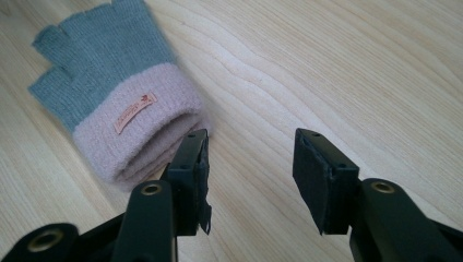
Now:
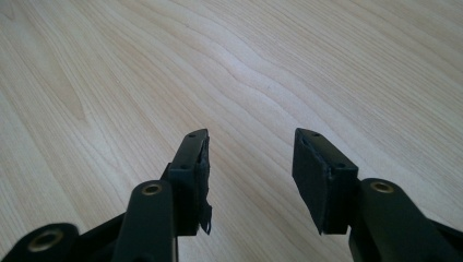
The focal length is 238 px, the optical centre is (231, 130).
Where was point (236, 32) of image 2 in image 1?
[229, 29]
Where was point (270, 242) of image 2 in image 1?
[265, 216]
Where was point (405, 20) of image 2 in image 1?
[380, 19]
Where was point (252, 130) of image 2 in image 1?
[247, 118]
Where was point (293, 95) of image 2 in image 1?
[283, 86]
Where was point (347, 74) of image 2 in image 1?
[330, 68]
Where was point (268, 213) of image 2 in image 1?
[263, 191]
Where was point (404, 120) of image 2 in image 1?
[379, 108]
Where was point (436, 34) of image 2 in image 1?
[406, 32]
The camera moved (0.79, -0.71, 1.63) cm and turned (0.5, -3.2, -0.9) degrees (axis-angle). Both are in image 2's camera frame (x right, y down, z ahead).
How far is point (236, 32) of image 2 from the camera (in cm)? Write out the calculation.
In image 1: (229, 29)
Lens distortion: small
Without the rotation = (229, 29) rotated by (-0.5, 3.2, 0.9) degrees = (244, 31)
Parallax in x = 244 - 236 = 8 px, too small to triangulate
Depth by eye: about 19.6 cm
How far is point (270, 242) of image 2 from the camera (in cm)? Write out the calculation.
In image 1: (265, 216)
Lens distortion: small
Without the rotation = (265, 216) rotated by (-0.5, 3.2, 0.9) degrees = (277, 220)
Parallax in y = 220 - 242 = -22 px
Pixels from centre = 220 - 130 = 90 px
Depth = (focal length * move down - pixels from centre * move ahead) / parallax = (238 * (-0.71) - 90 * 1.63) / (-22) = (-168.98 - 146.7) / (-22) = -315.68 / (-22) = 14.3 cm
